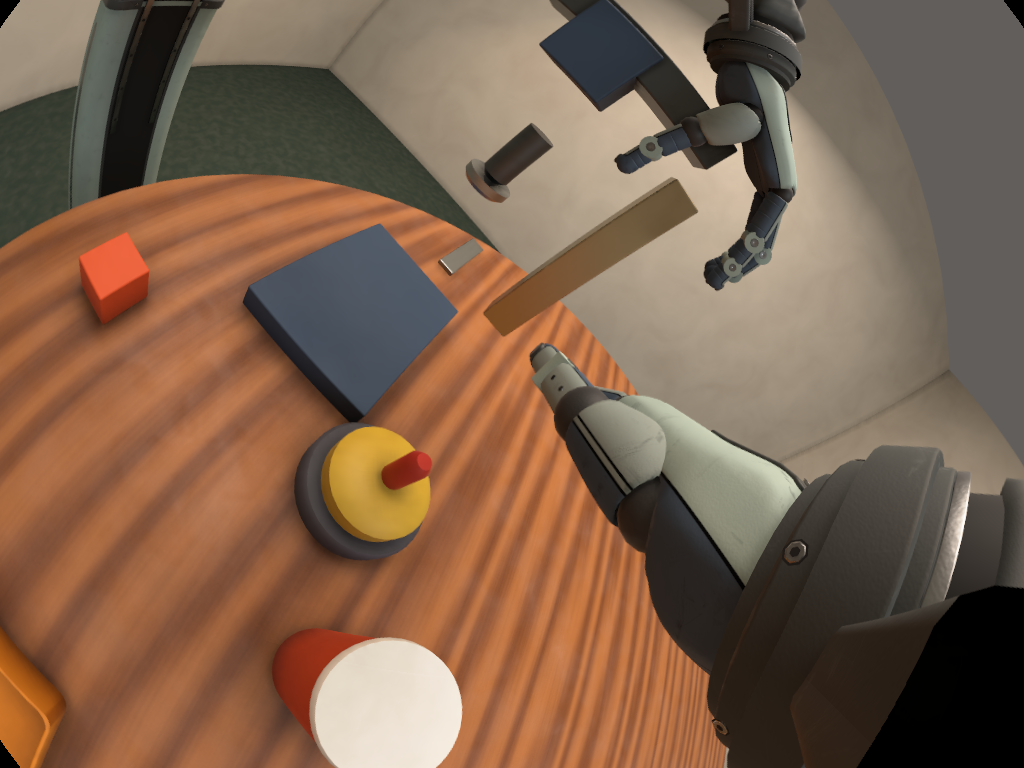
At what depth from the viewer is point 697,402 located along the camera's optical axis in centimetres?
272.0

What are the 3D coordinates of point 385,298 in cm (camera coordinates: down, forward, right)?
(-9.4, 39.0, -13.9)

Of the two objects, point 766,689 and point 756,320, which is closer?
point 766,689

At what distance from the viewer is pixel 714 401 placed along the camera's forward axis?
8.755 ft

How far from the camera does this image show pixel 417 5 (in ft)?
5.030

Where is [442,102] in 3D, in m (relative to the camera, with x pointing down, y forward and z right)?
(-1.846, 1.956, -0.456)

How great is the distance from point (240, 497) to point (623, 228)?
34.9 centimetres

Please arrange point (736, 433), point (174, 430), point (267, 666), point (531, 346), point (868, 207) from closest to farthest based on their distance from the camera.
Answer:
1. point (267, 666)
2. point (174, 430)
3. point (531, 346)
4. point (868, 207)
5. point (736, 433)

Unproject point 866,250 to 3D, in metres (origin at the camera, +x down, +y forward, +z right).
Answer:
(-0.911, 1.633, 2.419)

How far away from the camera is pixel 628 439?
0.084 metres

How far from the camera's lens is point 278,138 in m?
1.318

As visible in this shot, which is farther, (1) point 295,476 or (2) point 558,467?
(2) point 558,467

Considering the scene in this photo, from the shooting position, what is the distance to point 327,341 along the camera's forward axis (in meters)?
0.311

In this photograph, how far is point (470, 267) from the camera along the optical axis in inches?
23.77

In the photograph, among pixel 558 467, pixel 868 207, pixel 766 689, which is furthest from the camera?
pixel 868 207

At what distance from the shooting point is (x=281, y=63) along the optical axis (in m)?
1.488

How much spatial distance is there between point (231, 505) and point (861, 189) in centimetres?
306.7

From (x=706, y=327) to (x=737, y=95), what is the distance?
2553 millimetres

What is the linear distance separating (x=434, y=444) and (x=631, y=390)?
0.681 meters

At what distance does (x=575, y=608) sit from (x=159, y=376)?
52.1 cm

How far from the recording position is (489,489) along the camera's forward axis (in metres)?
0.421

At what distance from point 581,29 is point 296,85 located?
2565mm

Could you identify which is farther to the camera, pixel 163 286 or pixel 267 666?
pixel 163 286
